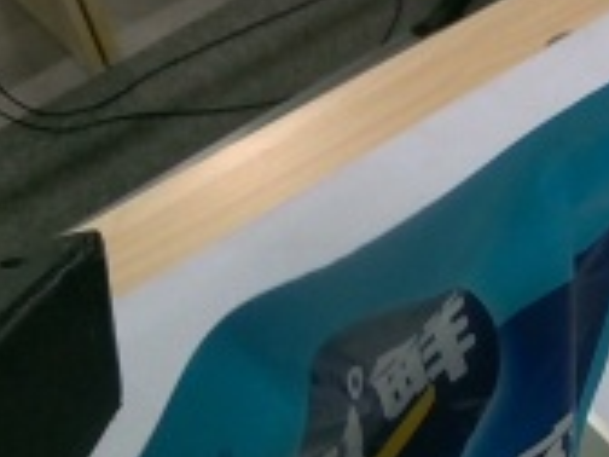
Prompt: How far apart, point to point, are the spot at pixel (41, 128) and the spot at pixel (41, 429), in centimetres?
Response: 155

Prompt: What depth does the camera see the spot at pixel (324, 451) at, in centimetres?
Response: 15

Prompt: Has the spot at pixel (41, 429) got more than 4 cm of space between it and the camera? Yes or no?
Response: yes

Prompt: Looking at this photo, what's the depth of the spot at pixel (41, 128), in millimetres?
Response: 1544

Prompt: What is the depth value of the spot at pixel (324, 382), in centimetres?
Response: 14

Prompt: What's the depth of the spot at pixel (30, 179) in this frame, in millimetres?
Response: 1467

